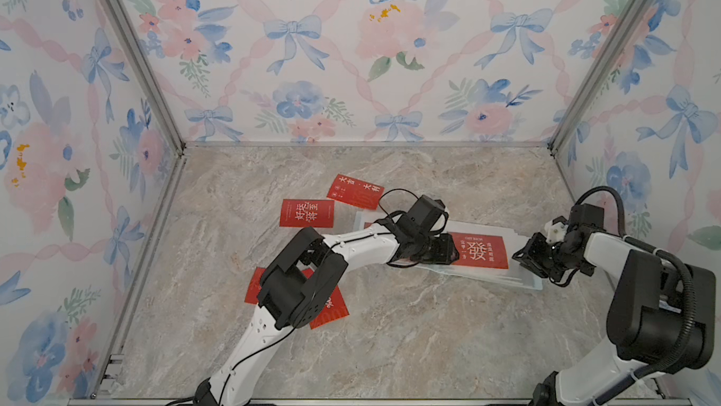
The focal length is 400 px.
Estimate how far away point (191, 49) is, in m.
1.015
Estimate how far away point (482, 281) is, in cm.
94.9
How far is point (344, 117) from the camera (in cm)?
119.8
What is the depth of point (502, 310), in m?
0.905
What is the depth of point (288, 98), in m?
1.137
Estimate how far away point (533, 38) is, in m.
0.997
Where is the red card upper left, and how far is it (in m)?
(293, 211), 1.065 m
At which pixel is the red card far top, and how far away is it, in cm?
(355, 191), 111.4 cm
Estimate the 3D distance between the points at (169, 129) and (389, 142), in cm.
67.7
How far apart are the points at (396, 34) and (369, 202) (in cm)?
44.0
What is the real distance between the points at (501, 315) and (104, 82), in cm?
104.9
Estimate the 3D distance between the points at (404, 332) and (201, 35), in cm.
86.3
